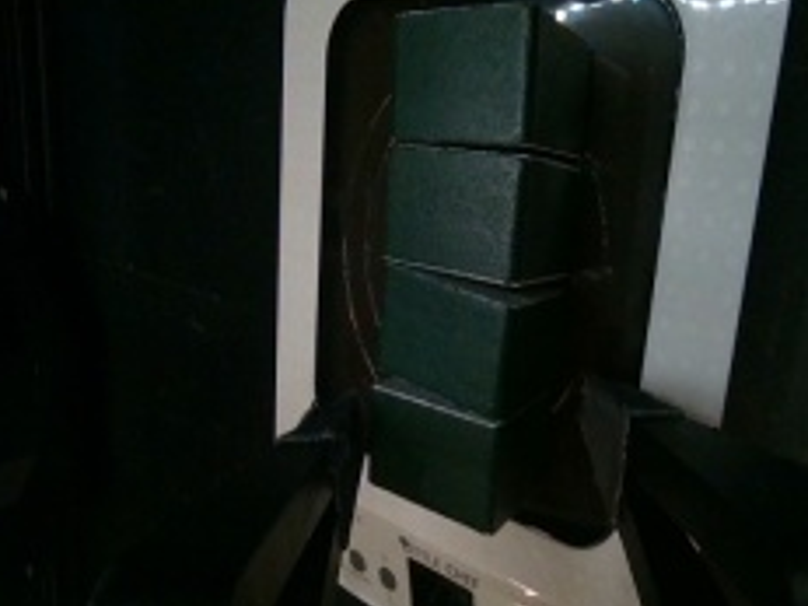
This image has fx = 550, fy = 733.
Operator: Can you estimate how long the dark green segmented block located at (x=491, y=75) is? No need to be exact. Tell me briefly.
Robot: 0.05 m.
